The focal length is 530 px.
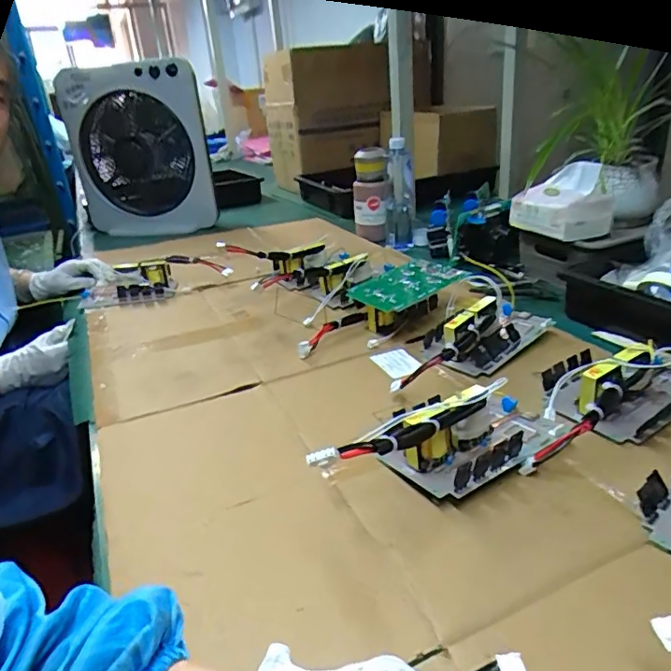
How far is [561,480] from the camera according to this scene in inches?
19.13

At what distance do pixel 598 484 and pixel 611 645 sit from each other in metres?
0.154

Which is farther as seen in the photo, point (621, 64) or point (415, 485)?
point (621, 64)

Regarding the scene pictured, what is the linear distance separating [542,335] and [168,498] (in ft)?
1.718

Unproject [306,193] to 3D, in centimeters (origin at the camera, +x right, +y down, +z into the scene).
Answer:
(-9.6, -47.7, 179.6)

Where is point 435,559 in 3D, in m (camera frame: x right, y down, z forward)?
(0.077, 0.174, 0.414)

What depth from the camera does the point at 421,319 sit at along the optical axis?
0.811 m

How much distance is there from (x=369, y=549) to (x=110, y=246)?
144.6 cm

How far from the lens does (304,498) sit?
0.491 meters

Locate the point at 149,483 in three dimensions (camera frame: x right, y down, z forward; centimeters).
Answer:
(-19.2, 15.4, 55.3)

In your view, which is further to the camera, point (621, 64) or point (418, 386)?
point (621, 64)

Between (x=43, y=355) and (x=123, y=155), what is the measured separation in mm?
814

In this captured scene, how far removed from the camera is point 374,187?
1.290 meters

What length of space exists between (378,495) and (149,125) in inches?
53.16

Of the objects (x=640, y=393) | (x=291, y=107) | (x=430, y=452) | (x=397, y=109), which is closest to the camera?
(x=430, y=452)

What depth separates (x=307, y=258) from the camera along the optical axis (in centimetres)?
103.0

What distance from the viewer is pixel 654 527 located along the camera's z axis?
0.427 m

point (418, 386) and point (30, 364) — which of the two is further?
point (30, 364)

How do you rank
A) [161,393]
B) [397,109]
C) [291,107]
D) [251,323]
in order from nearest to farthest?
[161,393] < [251,323] < [397,109] < [291,107]

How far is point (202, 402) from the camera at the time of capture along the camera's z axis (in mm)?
662

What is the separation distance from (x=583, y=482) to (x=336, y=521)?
225 millimetres

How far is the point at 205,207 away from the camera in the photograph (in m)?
1.536

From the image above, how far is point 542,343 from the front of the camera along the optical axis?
72.4cm
